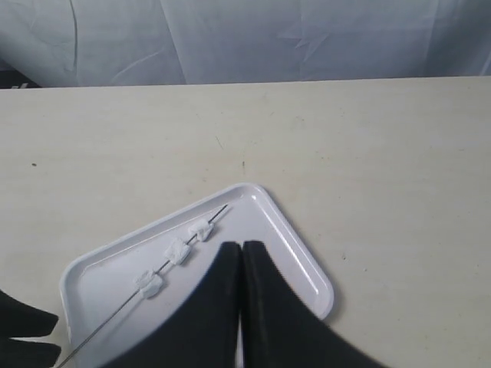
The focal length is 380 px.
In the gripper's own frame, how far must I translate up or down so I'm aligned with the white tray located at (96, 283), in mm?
204 mm down
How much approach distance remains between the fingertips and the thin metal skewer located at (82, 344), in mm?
~203 mm
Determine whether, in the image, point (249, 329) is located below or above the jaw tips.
below
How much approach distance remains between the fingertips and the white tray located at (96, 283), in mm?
~263 mm
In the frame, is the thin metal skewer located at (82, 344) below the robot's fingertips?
yes
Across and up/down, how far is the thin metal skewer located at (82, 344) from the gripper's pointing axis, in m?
0.162 m to the left / 0.234 m down
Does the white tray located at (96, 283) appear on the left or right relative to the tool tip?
left
